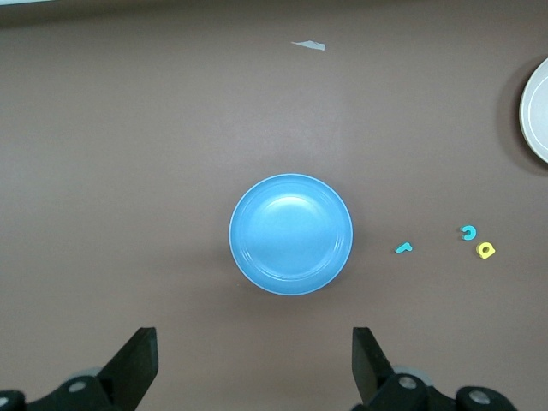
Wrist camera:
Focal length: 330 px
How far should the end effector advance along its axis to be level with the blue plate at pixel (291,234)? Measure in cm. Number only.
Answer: 38.3
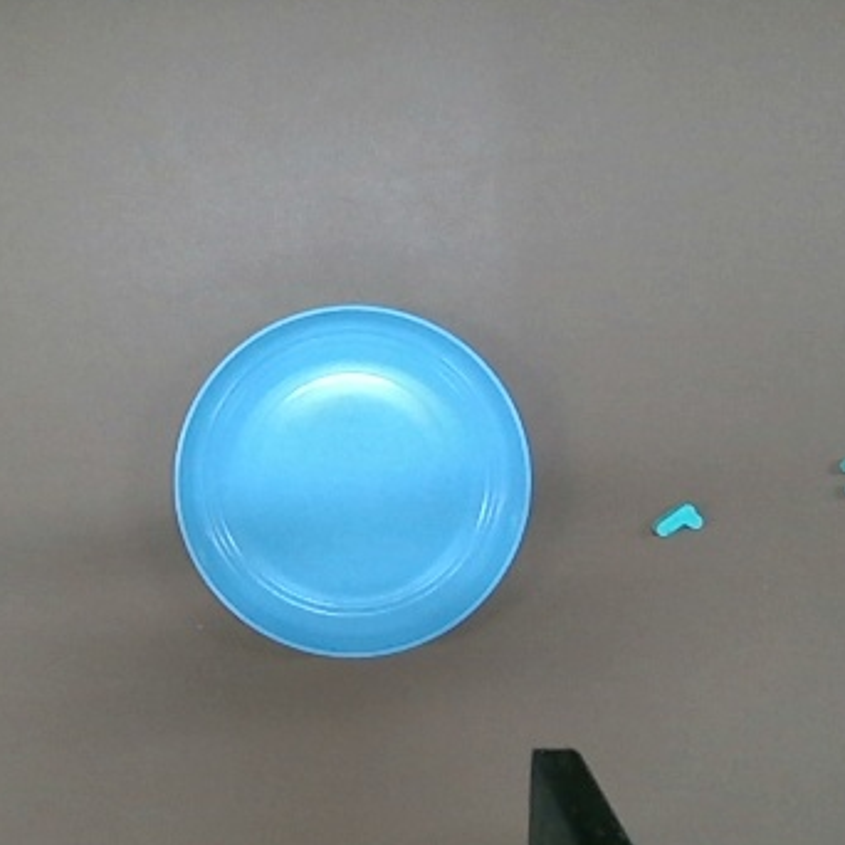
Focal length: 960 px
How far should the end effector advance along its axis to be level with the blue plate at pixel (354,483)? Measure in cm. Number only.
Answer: 38.3
